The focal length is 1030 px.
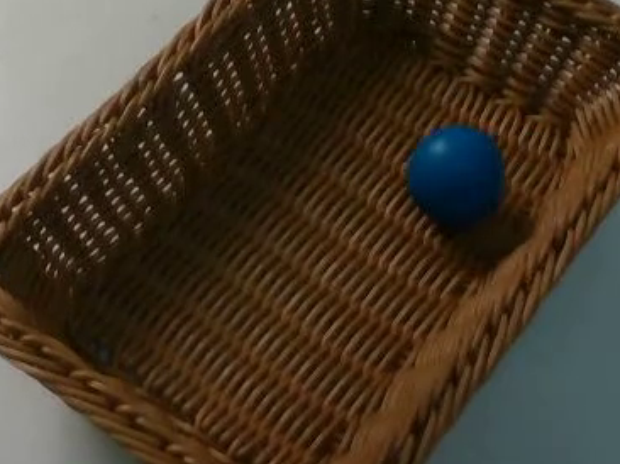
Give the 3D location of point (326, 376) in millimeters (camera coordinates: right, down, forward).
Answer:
(7, 62, 441)

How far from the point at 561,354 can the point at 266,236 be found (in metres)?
0.142

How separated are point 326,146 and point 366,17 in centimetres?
8.3

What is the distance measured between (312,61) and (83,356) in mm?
195

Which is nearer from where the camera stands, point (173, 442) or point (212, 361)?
point (173, 442)

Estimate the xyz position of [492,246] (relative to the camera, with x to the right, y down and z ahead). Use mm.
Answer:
(83, 7, 480)

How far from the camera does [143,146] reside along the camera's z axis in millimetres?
461

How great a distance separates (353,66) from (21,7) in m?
0.177

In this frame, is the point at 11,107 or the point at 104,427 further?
the point at 11,107

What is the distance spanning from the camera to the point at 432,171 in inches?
18.07

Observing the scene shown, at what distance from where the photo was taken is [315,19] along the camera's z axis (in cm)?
53.0

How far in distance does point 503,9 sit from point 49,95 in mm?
225

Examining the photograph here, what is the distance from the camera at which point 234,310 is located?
457 millimetres

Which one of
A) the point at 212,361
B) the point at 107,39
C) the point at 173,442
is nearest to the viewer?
the point at 173,442

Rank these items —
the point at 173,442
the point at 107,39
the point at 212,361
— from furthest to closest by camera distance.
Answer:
the point at 107,39 → the point at 212,361 → the point at 173,442

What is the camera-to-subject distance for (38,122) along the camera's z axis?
50.9 cm

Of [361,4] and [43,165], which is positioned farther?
[361,4]

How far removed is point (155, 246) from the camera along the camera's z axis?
0.473 m

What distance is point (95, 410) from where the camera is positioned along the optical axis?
1.207ft

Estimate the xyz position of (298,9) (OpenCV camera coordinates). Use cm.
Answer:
(-0.6, -10.9, 51.5)

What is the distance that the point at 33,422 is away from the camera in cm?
42.8

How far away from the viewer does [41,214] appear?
42.8 cm

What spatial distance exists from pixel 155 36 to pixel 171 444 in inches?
9.99
